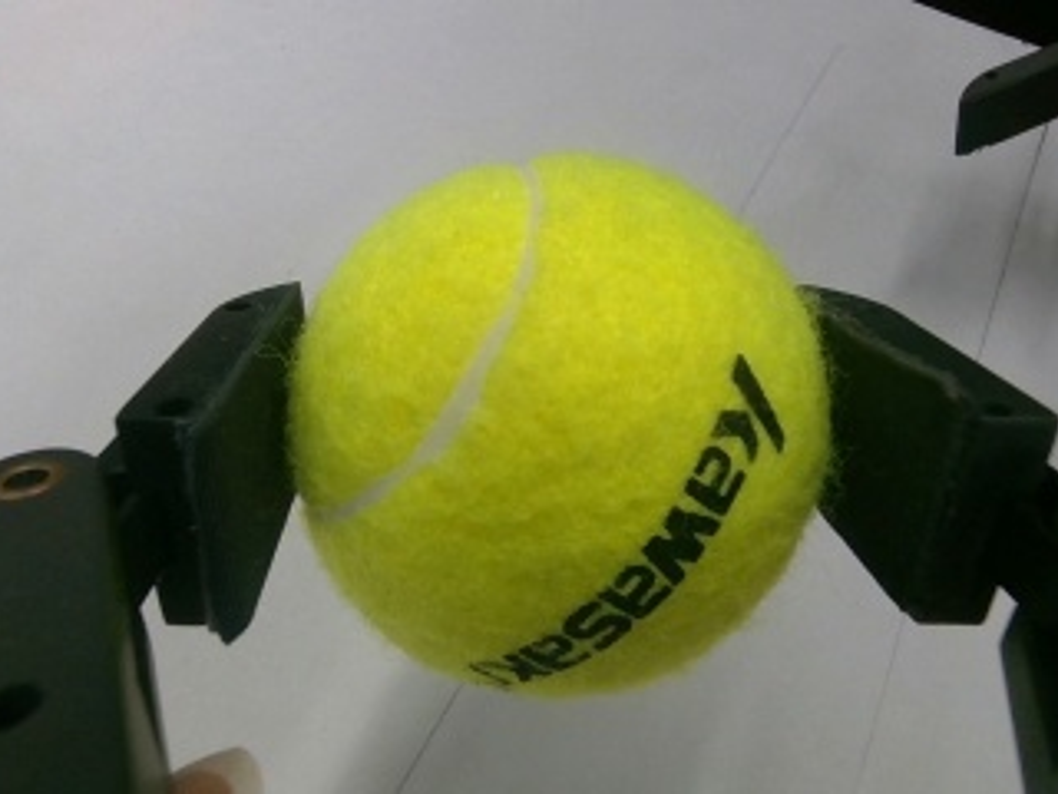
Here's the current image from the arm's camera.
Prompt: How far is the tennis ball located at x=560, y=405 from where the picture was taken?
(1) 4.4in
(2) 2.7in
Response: (2) 2.7in

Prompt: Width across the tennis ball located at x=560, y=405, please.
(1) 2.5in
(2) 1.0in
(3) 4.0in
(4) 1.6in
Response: (1) 2.5in

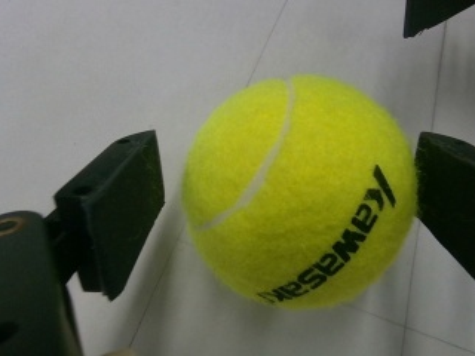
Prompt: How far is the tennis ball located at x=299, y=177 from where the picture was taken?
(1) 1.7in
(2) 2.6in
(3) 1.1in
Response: (2) 2.6in

